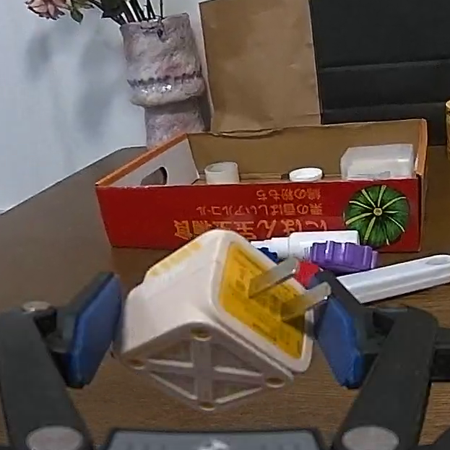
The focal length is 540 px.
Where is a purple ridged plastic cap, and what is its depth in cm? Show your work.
Pixel: (352, 259)
Opposite edges: (308, 258), (377, 258)
Apparent size = 377 − 308 = 69 px
Real size ≈ 5.6 cm
Depth = focal length × real size / apparent size = 540 × 5.6 / 69 = 43.8 cm
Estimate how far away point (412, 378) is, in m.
0.07
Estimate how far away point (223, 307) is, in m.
0.11
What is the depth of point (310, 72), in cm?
84.5
